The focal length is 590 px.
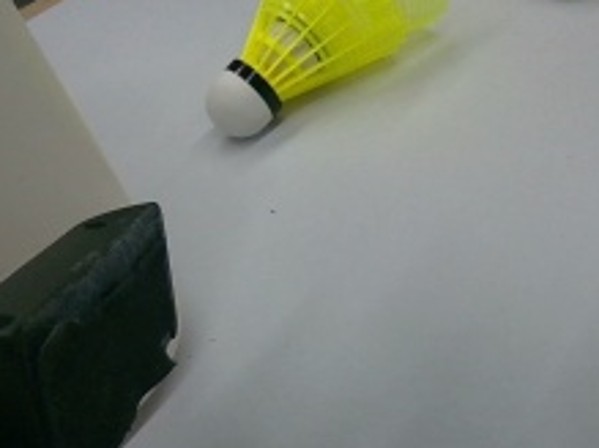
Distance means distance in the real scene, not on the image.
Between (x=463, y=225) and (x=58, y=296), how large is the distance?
0.134 meters

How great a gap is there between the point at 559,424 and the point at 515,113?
0.129 meters

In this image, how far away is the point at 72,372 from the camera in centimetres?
7.6

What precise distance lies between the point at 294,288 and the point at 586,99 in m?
0.132

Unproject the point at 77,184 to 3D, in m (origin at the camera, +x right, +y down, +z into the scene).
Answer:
(-0.046, -0.008, 0.133)

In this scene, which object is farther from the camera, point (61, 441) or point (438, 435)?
point (438, 435)

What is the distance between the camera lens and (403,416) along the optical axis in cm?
14.0

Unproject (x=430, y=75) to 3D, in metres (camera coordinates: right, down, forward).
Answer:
(0.057, -0.064, 0.252)

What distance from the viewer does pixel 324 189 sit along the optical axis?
214 millimetres

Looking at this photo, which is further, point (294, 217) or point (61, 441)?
point (294, 217)

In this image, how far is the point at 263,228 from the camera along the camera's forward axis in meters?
0.207

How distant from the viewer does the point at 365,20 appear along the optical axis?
0.241 metres

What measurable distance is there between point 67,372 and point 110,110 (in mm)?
246

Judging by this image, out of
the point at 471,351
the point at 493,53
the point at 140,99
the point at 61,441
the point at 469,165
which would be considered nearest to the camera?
the point at 61,441

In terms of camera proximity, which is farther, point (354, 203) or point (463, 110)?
point (463, 110)

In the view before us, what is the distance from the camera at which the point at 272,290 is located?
7.25 inches

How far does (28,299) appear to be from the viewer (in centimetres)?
7.6

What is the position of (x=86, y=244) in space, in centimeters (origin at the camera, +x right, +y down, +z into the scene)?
(-3.0, 0.3, 9.0)

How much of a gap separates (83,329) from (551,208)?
0.479 feet

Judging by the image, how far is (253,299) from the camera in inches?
7.23

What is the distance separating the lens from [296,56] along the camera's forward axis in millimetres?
238

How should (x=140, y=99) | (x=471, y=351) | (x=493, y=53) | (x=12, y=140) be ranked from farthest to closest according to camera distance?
(x=140, y=99) > (x=493, y=53) > (x=471, y=351) > (x=12, y=140)

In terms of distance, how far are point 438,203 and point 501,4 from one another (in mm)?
145
